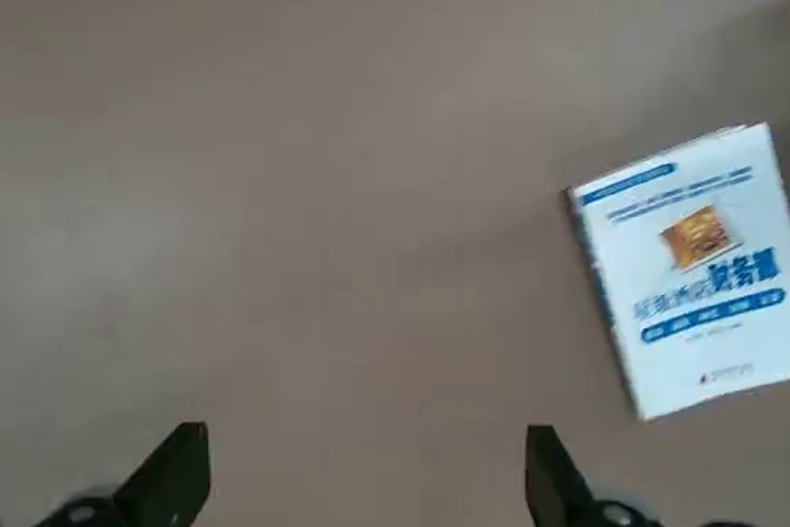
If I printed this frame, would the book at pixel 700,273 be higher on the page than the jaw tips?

Yes.

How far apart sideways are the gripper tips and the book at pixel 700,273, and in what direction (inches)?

Estimate: 11.0 inches right.

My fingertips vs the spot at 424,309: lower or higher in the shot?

In the shot, the fingertips appear lower than the spot at 424,309.

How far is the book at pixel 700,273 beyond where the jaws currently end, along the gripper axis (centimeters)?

Something like 34.5 centimeters.

